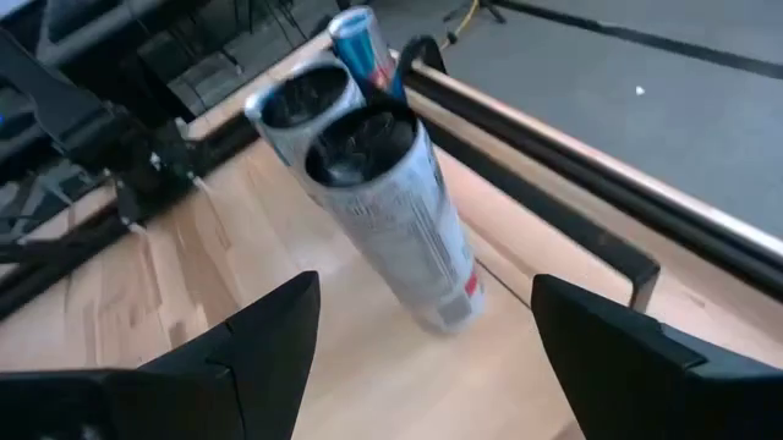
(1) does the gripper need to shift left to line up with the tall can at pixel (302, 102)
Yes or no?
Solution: Yes.
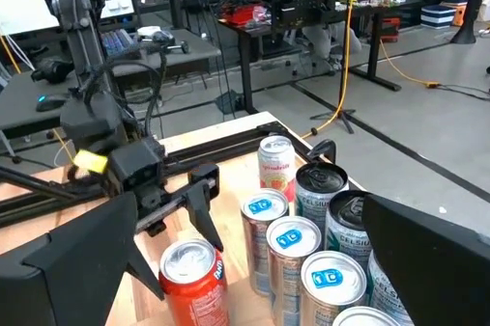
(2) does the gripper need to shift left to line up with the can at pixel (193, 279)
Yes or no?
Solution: Yes.
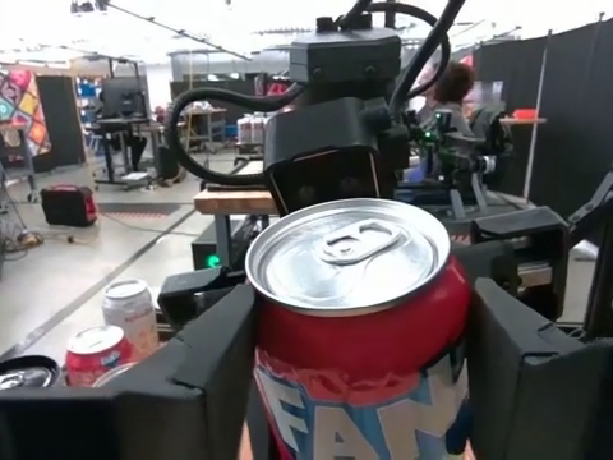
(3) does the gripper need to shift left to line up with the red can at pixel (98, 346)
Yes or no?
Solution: Yes.
